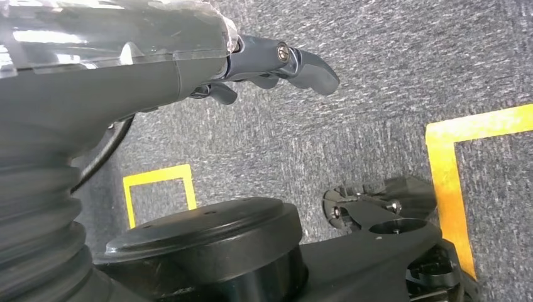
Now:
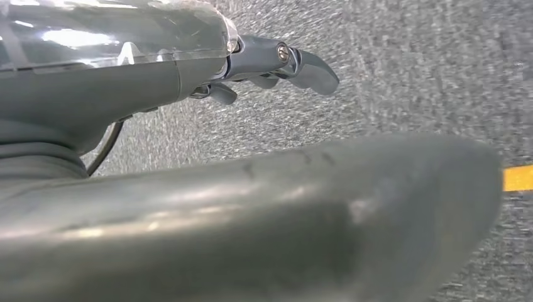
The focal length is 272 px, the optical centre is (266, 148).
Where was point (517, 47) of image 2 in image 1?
out of view
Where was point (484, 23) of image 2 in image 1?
out of view
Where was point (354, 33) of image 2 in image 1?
out of view
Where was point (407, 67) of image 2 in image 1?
out of view
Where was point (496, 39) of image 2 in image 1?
out of view
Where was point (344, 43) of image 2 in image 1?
out of view
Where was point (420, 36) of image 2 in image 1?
out of view
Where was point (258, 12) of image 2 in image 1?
out of view
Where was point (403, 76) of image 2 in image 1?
out of view
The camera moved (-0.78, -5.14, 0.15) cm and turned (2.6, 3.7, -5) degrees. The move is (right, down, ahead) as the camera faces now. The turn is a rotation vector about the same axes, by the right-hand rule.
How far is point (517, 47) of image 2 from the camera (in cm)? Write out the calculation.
Same point in image 1: out of view, so can't triangulate
Depth ≈ 23.1 cm
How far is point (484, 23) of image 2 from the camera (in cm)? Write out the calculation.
Same point in image 1: out of view, so can't triangulate
Depth ≈ 24.3 cm
